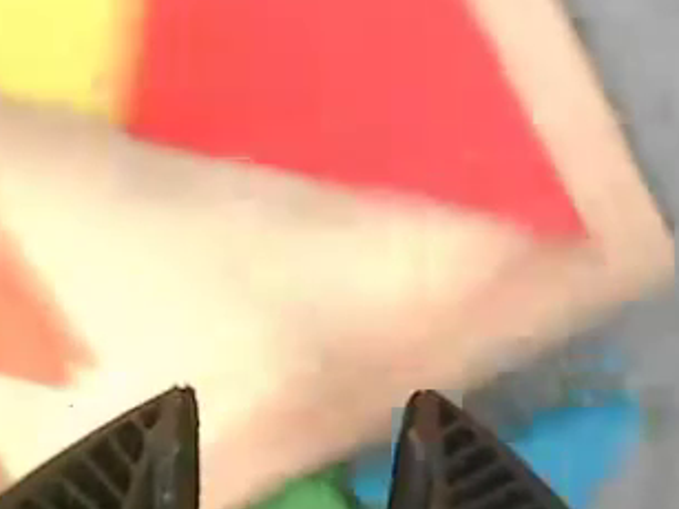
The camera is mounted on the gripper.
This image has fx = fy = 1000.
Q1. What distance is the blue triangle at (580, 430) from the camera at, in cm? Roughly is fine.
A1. 17 cm

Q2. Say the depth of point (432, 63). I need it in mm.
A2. 141 mm

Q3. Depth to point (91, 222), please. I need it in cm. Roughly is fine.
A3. 15 cm

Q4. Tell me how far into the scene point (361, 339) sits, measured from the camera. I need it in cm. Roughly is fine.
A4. 16 cm

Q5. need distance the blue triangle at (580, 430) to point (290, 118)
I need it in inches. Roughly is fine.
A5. 3 in

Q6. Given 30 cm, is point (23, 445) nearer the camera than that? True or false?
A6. true

